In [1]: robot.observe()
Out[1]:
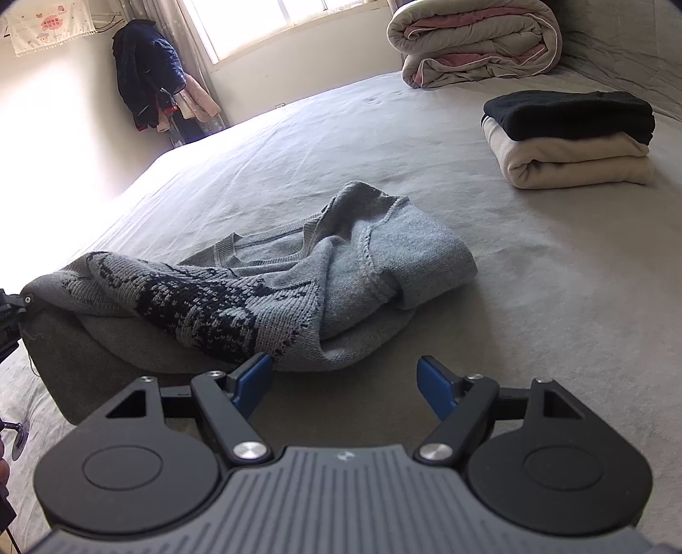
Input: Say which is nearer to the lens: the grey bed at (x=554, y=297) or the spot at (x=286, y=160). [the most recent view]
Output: The grey bed at (x=554, y=297) is in front.
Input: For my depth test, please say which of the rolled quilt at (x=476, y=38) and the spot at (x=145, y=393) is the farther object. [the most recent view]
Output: the rolled quilt at (x=476, y=38)
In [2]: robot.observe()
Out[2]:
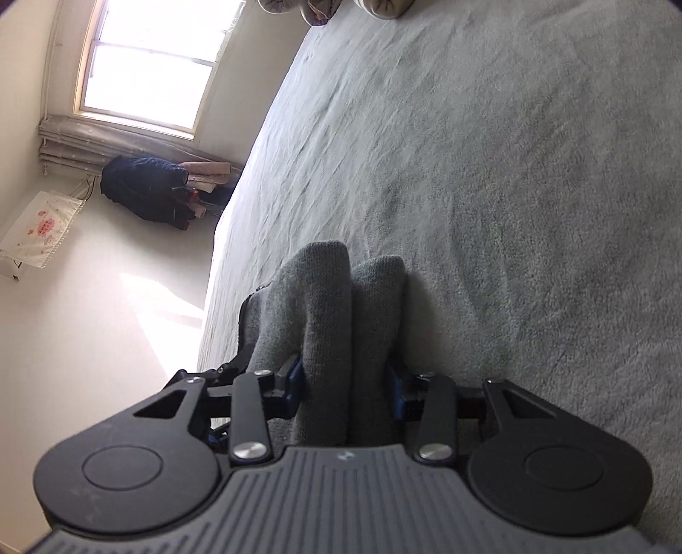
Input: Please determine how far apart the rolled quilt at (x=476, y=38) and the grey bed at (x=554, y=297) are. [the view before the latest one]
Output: ~794 millimetres
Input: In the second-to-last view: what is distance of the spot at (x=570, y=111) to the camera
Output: I'd say 209 millimetres.
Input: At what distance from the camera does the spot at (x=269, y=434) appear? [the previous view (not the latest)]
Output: About 178 millimetres.
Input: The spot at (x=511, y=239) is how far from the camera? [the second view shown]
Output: About 126 millimetres from the camera.
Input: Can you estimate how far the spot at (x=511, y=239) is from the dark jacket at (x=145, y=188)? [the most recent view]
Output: I'd say 2757 millimetres.
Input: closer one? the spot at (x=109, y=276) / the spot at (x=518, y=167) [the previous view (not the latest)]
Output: The spot at (x=109, y=276) is closest.
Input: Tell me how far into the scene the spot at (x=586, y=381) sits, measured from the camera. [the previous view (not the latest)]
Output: It's roughly 133 millimetres from the lens.
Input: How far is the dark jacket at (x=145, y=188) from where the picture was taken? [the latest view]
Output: 2150 millimetres, roughly.
